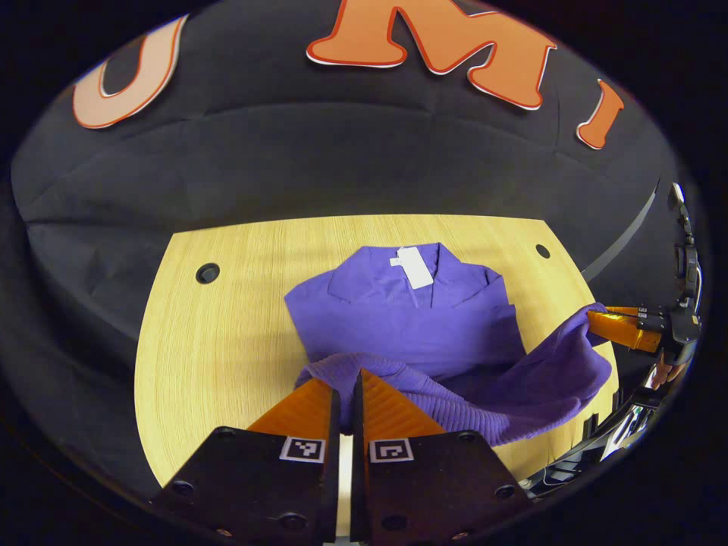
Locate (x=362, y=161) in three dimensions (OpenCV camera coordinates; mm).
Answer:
(1, -209, 364)

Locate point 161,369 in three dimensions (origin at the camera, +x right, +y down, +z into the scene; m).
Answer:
(-0.363, 0.199, 0.291)

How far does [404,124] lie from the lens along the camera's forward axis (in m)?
0.297

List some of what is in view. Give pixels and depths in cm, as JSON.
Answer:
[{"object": "table", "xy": [201, 364], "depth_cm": 31.6}, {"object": "garment", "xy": [413, 318], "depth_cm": 40.3}]

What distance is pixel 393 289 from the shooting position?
43.9 centimetres

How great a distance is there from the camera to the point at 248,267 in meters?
0.440

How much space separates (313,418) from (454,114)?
429 mm

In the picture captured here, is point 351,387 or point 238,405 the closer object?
point 351,387

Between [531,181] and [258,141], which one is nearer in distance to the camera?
[258,141]

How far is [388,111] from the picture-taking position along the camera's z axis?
0.890 ft

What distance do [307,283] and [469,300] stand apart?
303mm

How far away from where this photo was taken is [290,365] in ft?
1.117

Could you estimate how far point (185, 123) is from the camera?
0.205 meters

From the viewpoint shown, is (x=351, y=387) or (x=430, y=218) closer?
(x=351, y=387)

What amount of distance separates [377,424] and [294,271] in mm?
392

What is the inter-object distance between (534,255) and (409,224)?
1.217 ft

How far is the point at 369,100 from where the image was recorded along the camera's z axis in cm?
25.0

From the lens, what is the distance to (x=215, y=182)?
332mm
